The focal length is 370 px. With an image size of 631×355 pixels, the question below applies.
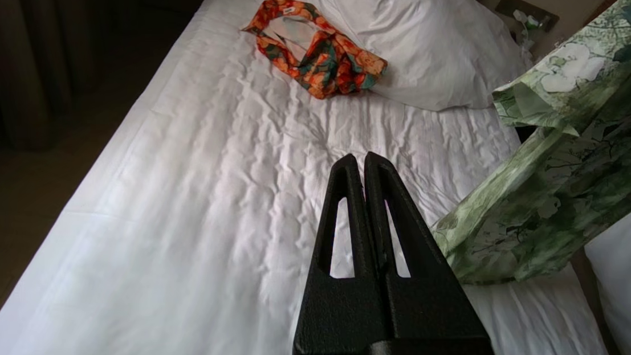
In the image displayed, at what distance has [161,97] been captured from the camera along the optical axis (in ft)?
2.858

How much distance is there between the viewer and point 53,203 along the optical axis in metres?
1.244

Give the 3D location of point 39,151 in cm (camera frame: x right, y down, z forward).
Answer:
(-99.9, -9.5, 134.8)

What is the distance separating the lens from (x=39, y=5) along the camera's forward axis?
1.017 meters

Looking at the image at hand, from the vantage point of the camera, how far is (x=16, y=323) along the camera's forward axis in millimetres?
511

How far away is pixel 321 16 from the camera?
1.127 meters

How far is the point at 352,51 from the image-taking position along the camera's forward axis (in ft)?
3.535

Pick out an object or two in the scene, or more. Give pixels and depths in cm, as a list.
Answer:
- pillow [419, 35]: 109.8 cm
- orange-and-green patterned garment [319, 49]: 105.3 cm

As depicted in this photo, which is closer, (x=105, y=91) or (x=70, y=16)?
(x=70, y=16)

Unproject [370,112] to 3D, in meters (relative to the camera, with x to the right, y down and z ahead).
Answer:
(0.166, -0.197, 1.108)

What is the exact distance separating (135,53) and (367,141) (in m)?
1.437

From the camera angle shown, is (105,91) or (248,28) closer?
(248,28)

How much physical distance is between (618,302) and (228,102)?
1.494 meters

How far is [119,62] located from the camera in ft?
5.837

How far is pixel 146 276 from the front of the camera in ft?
1.977

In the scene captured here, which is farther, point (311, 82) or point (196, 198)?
point (311, 82)

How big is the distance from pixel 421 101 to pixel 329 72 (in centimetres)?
34.0

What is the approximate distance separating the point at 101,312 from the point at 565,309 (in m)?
0.941
